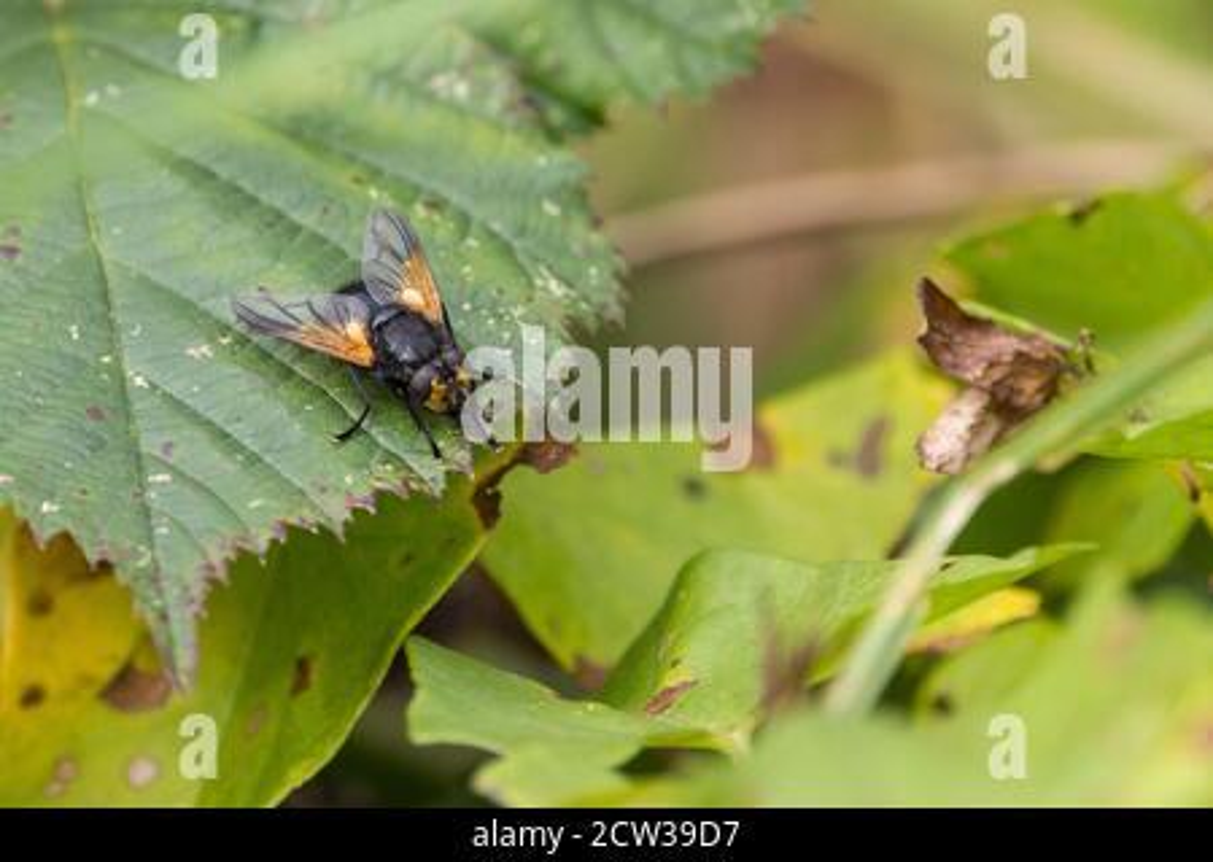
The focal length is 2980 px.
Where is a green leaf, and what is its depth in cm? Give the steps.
Position in the image: (675, 672)
Opposite edges: (421, 742), (1074, 548)
Size in the image = √((1074 − 421)² + (742 − 548)²) = 681 px
Actual size ≈ 3.5 cm
Depth = focal length × actual size ÷ size in the image = 2980 × 3.5 ÷ 681 = 15.3 cm
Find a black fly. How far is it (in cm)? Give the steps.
Position in the image: (381, 327)
Opposite edges: (262, 294), (470, 389)
Size in the image = √((470 − 262)² + (389 − 294)²) = 229 px
Actual size ≈ 1.3 cm
Depth = focal length × actual size ÷ size in the image = 2980 × 1.3 ÷ 229 = 16.9 cm
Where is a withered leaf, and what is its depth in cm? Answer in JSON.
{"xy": [985, 375], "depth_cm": 17.2}
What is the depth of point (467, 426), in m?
0.169
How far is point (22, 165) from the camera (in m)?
0.179
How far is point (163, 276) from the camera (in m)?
0.172
